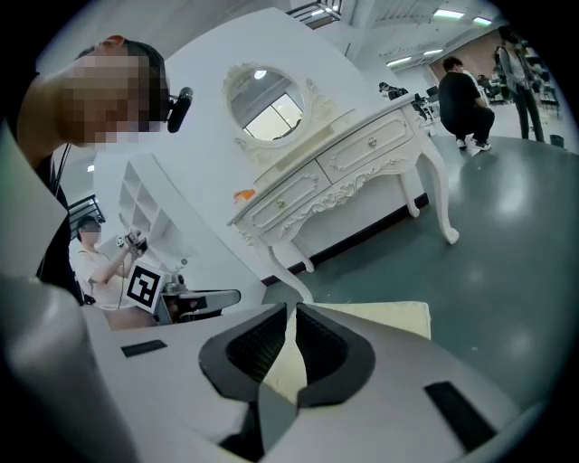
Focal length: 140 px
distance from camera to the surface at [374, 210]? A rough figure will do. I'd say 93 centimeters.
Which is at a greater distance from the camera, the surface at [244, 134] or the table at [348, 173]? The surface at [244, 134], it's more distant.
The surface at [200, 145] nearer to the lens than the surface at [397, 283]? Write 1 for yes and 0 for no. 0
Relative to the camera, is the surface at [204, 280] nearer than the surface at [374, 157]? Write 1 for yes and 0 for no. 0
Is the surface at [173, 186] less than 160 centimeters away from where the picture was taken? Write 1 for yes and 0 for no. 1
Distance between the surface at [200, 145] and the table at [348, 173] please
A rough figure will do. Just about 107 centimeters.
